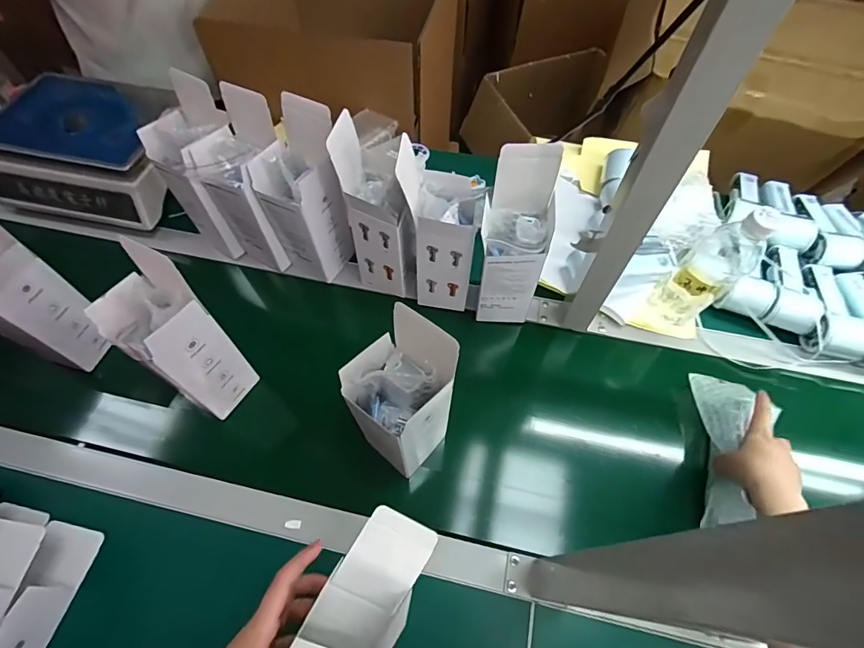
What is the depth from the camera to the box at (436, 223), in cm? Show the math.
Opposite edges: (404, 135), (464, 310)
Real span across the view ≈ 23.7 cm
Span in pixels = √((464 - 404)² + (310 - 135)²) = 185 px
Focal length ≈ 430 px
Depth = focal length · real span / span in pixels = 430 · 23.7 / 185 = 55.1 cm
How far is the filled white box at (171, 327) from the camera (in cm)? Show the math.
Opposite edges: (115, 284), (254, 385)
Real span across the view ≈ 19.8 cm
Span in pixels = √((254 - 115)² + (385 - 284)²) = 172 px
Depth = focal length · real span / span in pixels = 430 · 19.8 / 172 = 49.5 cm
